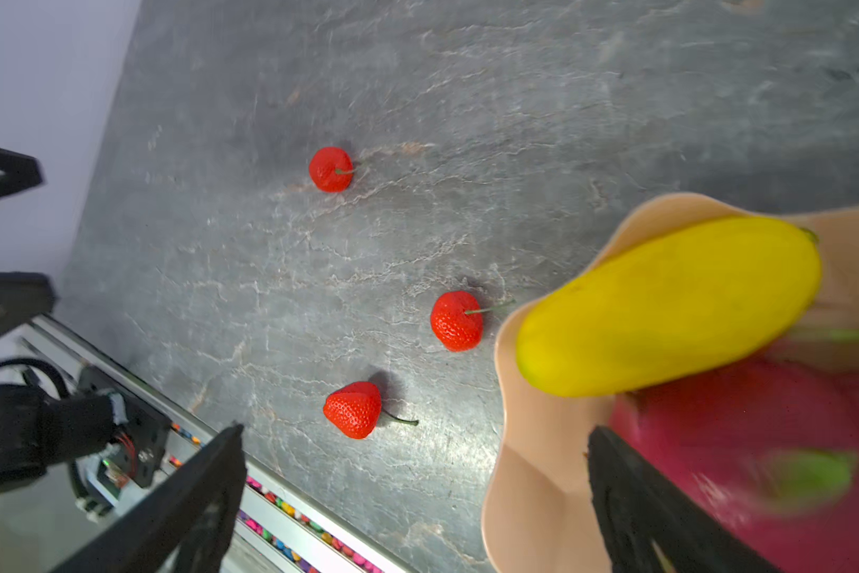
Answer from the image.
I'm curious how wide the red berry at <330, 160> is. Measure in millimeters.
approximately 39mm
What's the depth of the fruit bowl in this frame (millimeters)?
approximately 186mm
For my depth test, please say which of the red berry at <330, 160> and the yellow ridged fruit at <686, 303> is the farther object.
the red berry
